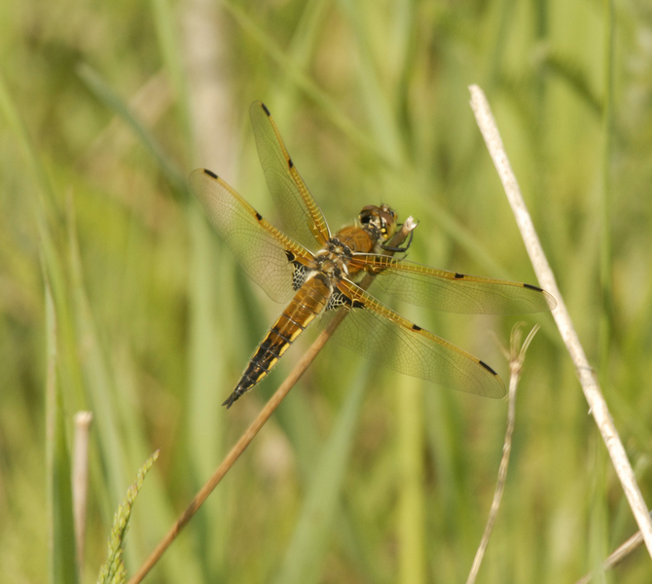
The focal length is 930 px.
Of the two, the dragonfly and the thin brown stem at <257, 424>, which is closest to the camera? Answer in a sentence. Pretty sure it's the thin brown stem.
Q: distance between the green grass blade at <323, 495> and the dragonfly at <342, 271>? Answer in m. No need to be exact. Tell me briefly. Best guess: 0.04 metres.
